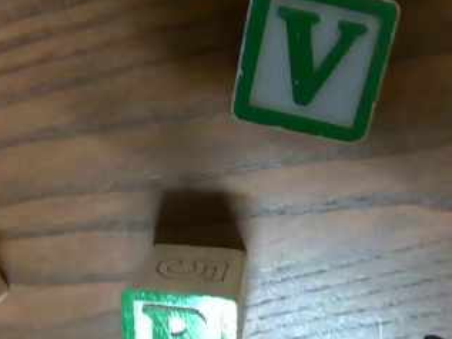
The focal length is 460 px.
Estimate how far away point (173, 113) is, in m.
0.132
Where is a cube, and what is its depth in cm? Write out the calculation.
Position in the image: (187, 291)
Edges: (123, 312), (237, 322)
Size in the image = √((237 − 123)² + (322 − 312)²) = 114 px
True size ≈ 2.9 cm
Distance from the camera = focal length × true size ÷ size in the image = 460 × 2.9 ÷ 114 = 11.7 cm
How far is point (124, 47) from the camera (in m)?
0.127
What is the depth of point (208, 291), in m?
0.119
